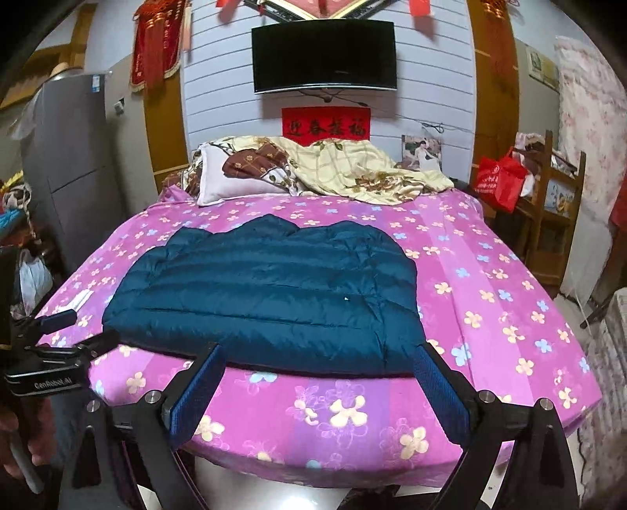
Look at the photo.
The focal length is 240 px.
Query: Which is at less depth: the point at (297, 195) or the point at (257, 309)?
A: the point at (257, 309) B: the point at (297, 195)
Result: A: the point at (257, 309)
Query: Is it the point at (269, 202) or the point at (135, 205) that's closer to the camera?
A: the point at (269, 202) B: the point at (135, 205)
Result: A: the point at (269, 202)
Query: Which one's further back, the point at (473, 161) or the point at (478, 258)?
A: the point at (478, 258) B: the point at (473, 161)
Result: B: the point at (473, 161)
Query: From where this photo was taken, how far away is the point at (323, 123)?
A: 1152 millimetres B: 1922 millimetres C: 690 millimetres
Result: A: 1152 millimetres
